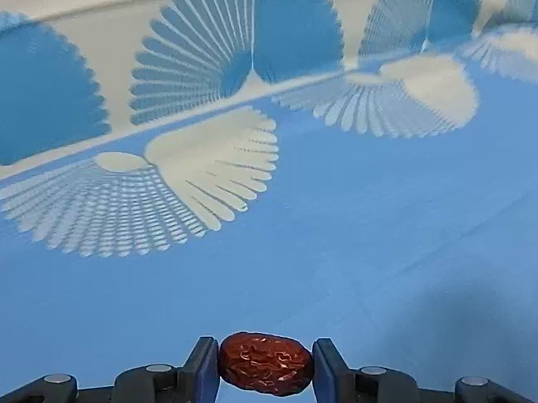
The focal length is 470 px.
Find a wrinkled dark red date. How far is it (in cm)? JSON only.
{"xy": [267, 370], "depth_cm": 13.4}
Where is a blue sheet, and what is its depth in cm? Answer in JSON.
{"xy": [407, 269], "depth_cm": 34.4}
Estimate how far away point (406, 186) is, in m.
0.412
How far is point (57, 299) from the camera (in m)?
0.322
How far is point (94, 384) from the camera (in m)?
0.277
